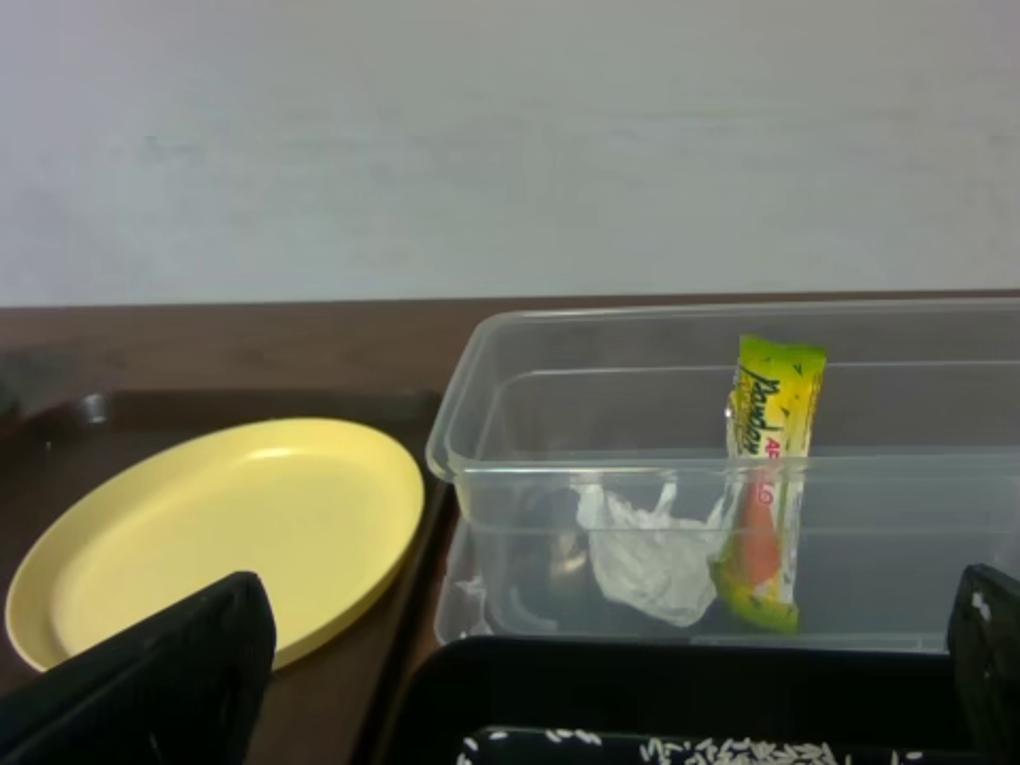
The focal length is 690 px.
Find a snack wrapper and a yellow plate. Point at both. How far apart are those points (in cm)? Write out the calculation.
Snack wrapper: at (770, 411), depth ≈ 32.4 cm
Yellow plate: at (285, 498), depth ≈ 38.2 cm
Difference across the image ≈ 25.9 cm
Depth difference = 38.2 - 32.4 = 5.8 cm
Straight-line distance = √(difference across the image² + depth difference²) = √(25.9² + 5.8²) = 26.5 cm
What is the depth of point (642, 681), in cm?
25.1
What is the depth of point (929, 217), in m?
0.570
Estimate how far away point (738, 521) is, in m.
0.251
